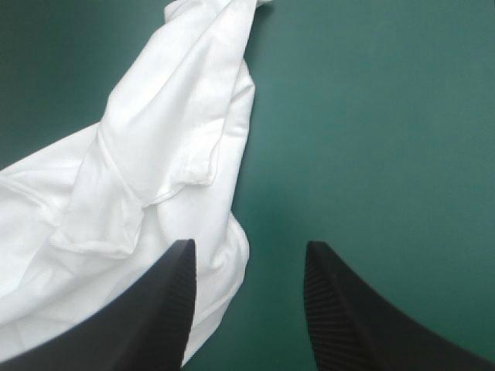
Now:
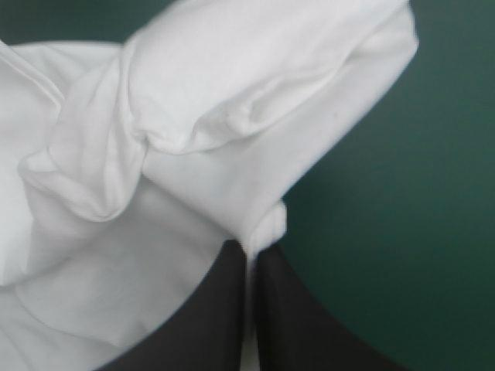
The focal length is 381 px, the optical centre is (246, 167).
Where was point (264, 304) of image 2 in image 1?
on the gripper
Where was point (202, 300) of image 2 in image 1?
on the gripper
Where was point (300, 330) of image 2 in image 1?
on the gripper
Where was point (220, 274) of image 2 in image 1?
on the gripper
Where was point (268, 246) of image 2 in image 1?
on the gripper
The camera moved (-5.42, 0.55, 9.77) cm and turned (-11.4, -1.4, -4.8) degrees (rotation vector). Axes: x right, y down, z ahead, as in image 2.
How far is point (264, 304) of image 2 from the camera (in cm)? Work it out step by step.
Same point in image 1: it moves with the camera, so can't triangulate
Depth by eye ≈ 8.9 cm
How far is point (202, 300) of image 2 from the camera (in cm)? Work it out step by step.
Same point in image 1: it moves with the camera, so can't triangulate
Depth by eye ≈ 8.3 cm
